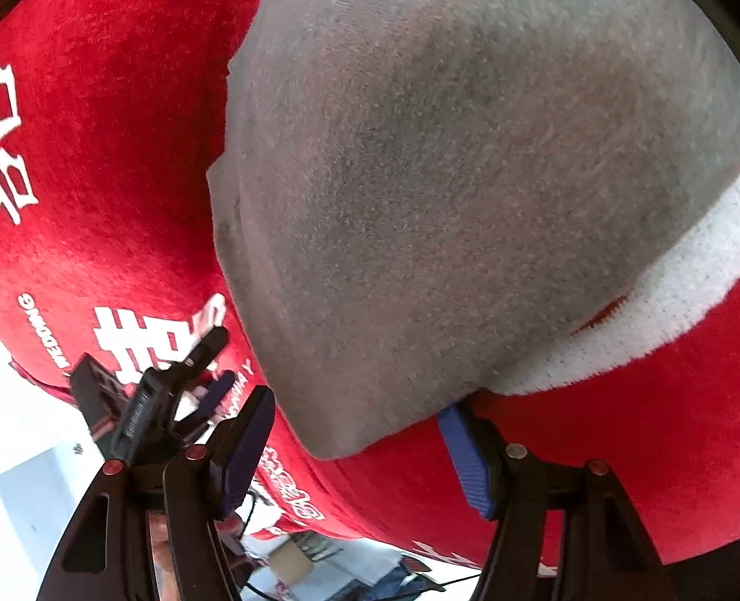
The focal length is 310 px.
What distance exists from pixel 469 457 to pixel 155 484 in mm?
93

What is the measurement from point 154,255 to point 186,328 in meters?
0.18

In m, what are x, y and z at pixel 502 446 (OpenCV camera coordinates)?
(0.040, 0.042, 0.077)

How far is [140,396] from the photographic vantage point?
135mm

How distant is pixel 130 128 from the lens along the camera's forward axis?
174mm

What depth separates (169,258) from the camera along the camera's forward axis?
12.78 inches

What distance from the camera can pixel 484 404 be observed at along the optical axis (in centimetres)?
11.0

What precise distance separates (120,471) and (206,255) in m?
0.36

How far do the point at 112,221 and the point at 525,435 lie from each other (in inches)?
15.39

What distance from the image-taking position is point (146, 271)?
0.32 m

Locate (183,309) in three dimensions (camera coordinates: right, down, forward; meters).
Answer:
(-0.288, 0.012, 0.411)

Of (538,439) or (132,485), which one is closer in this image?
(132,485)

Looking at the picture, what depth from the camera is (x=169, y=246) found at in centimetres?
31.0

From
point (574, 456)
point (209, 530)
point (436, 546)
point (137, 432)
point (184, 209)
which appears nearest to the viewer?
point (209, 530)

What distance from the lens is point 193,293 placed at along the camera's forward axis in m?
0.40

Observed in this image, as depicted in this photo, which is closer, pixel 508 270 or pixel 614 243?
pixel 614 243

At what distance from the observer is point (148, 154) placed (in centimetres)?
20.7

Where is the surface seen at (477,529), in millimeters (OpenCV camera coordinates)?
(66, 136, 137)

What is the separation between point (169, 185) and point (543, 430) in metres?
0.35

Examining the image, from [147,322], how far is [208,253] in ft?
0.60

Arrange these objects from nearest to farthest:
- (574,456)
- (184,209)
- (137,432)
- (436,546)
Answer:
(574,456)
(137,432)
(436,546)
(184,209)

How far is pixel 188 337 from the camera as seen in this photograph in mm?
462

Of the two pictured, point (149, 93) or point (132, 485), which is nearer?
point (132, 485)
